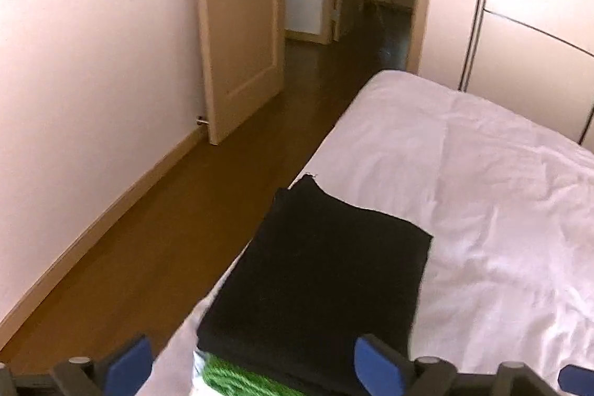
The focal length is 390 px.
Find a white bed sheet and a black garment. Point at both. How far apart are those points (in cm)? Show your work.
White bed sheet: at (553, 264), depth ≈ 58.8 cm
Black garment: at (329, 271), depth ≈ 39.7 cm
Difference in the image plane ≈ 49.7 cm
Depth difference = 58.8 - 39.7 = 19.1 cm
Total distance = √(difference in the image plane² + depth difference²) = √(49.7² + 19.1²) = 53.2 cm
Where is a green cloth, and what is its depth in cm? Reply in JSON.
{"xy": [238, 385], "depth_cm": 37.0}
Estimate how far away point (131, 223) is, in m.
1.487
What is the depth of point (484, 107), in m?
1.050
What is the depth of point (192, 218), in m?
1.502
